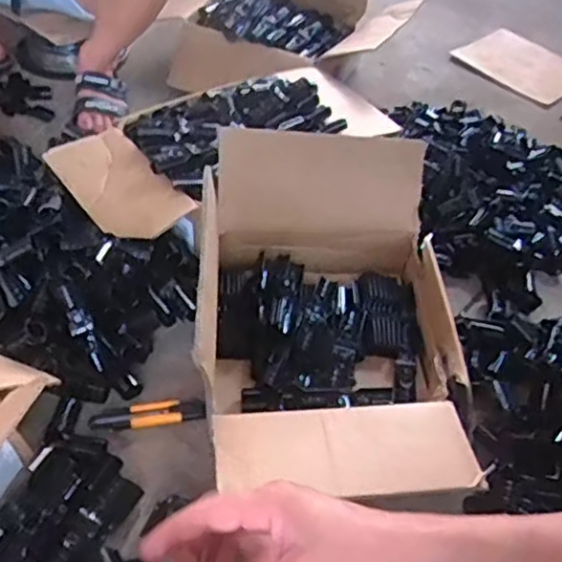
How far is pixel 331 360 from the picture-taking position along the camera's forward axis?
932mm

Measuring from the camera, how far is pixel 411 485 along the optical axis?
0.736 metres

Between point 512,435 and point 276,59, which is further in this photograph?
point 276,59

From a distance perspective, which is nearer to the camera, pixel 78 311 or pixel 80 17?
pixel 78 311

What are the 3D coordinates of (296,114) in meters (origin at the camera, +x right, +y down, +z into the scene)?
(0.030, -0.290, 1.205)

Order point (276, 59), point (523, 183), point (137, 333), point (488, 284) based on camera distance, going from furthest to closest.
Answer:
point (276, 59)
point (523, 183)
point (488, 284)
point (137, 333)

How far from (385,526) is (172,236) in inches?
30.67

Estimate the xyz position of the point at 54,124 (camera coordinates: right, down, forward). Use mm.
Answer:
(-448, -310, 1415)

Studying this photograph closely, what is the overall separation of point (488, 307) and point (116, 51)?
2.932 ft

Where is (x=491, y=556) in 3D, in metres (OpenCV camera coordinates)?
(0.126, 0.165, 0.392)

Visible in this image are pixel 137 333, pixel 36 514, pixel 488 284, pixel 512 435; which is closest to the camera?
pixel 36 514

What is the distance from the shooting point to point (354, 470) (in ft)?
2.428

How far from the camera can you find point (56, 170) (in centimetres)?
114.4

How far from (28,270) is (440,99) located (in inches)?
41.97

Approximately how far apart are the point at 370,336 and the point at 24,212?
54.9 centimetres

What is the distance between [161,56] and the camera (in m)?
1.533

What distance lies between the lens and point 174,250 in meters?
1.097

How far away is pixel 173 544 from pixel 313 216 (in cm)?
65.7

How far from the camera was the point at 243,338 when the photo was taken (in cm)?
93.5

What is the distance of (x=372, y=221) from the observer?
1.009 meters

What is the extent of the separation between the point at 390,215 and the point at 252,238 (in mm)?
208

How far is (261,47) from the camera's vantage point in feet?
4.665

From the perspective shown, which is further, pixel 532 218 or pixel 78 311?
pixel 532 218
